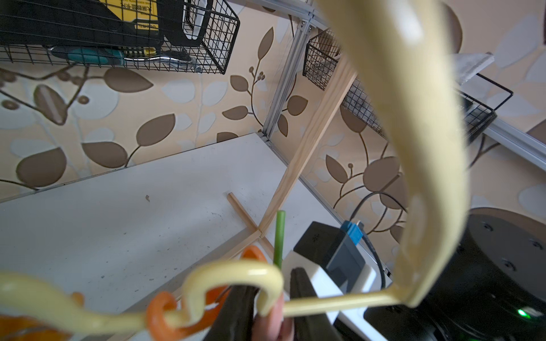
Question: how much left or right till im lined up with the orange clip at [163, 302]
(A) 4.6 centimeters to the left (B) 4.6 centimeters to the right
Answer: A

